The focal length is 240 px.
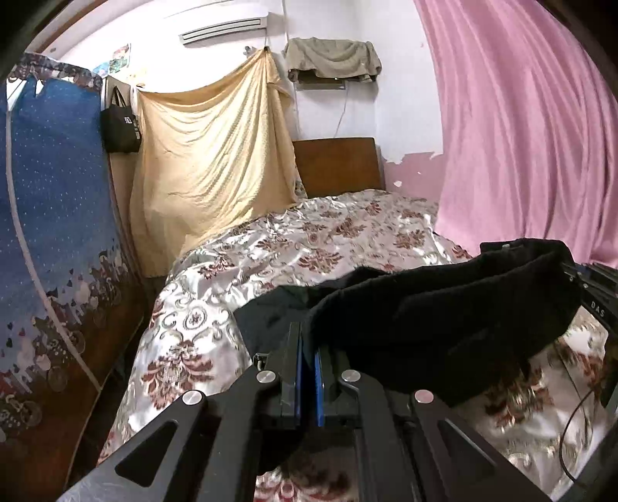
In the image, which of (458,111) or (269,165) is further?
(269,165)

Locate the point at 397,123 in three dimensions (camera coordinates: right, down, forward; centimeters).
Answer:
(70.7, -111.8, 148.2)

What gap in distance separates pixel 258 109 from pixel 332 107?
0.658m

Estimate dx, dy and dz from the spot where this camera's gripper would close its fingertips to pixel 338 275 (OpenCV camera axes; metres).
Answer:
(0.102, -0.016, 0.600)

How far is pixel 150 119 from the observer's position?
115.6 centimetres

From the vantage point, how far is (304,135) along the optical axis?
5.707 feet

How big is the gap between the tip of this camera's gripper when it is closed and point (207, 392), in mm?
293

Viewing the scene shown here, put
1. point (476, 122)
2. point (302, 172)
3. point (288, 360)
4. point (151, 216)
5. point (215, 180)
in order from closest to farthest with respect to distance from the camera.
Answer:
point (288, 360) < point (476, 122) < point (151, 216) < point (215, 180) < point (302, 172)

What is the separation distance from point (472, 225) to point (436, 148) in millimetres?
680

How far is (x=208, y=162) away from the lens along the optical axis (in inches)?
52.27

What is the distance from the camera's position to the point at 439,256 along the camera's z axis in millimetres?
693

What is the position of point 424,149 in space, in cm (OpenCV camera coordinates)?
(79.1, -79.5, 129.4)

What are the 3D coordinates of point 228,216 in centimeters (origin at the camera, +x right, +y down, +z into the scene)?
(-44.2, -30.1, 128.7)

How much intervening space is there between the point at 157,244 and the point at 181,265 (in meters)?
0.570

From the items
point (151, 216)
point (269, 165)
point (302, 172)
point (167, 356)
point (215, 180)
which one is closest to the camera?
point (167, 356)

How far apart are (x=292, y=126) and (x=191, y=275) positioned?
156.9 cm

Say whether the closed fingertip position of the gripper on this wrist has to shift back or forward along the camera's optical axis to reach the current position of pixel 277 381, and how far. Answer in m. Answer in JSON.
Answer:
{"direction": "back", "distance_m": 0.057}

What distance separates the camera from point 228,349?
43.9 centimetres

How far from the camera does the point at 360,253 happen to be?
86.0 centimetres

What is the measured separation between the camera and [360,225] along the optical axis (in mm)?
1094

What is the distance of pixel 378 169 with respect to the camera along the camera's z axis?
1.863 meters

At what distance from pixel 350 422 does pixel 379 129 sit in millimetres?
2216

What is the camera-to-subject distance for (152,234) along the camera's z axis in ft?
3.933

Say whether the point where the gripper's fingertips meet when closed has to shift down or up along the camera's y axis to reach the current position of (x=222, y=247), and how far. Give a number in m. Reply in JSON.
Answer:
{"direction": "up", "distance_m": 0.118}

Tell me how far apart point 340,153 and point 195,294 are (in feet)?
5.403

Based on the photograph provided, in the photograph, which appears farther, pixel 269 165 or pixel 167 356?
pixel 269 165
